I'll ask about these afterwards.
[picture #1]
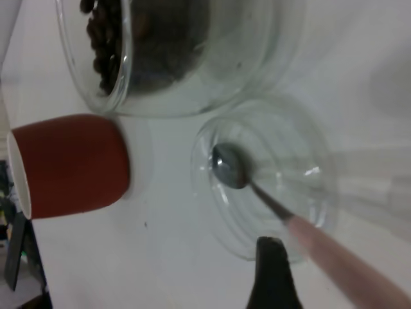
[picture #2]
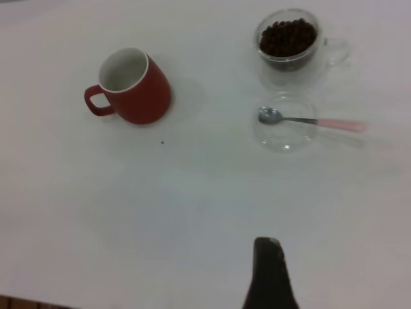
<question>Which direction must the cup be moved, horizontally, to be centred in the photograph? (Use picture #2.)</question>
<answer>Right.</answer>
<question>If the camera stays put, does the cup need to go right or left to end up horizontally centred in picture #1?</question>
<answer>Right.</answer>
